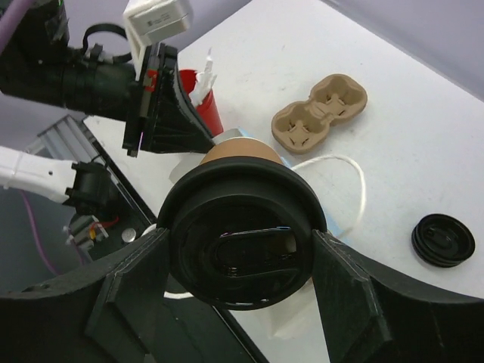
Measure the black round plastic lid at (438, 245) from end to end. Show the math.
True size ≈ 9.2 cm
Opposite edges: (424, 259), (461, 223)
Size in the image = √((461 − 424)² + (259 − 223)²) = 52 px
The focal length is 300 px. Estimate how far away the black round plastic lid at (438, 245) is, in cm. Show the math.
Distance = focal length × true size / size in the image = 300 × 9.2 / 52 = 53.1 cm
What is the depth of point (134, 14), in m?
0.21
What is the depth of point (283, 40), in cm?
77.3
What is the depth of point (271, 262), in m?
0.14
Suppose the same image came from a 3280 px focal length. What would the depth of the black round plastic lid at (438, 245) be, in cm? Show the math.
Distance = focal length × true size / size in the image = 3280 × 9.2 / 52 = 580.3 cm
